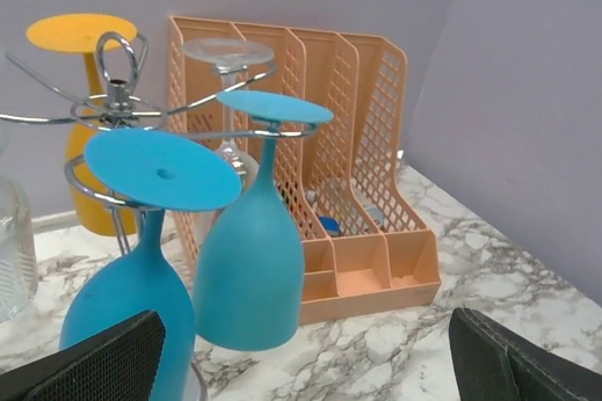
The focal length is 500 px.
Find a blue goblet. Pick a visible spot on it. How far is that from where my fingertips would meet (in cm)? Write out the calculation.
Where the fingertips would meet: pixel (304, 320), depth ≈ 14.9 cm
Blue goblet: pixel (251, 253), depth ≈ 34.0 cm
Forward = object depth - fingertip depth = 34.0 - 14.9 = 19.1 cm
Right of the fingertips ≈ -4.6 cm
Down from the fingertips ≈ -2.1 cm
Distance = √(forward² + right² + down²) = √(19.1² + (-4.6)² + (-2.1)²) = 19.8 cm
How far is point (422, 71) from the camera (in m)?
1.020
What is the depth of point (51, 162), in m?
0.678
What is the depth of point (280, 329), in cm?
37.2
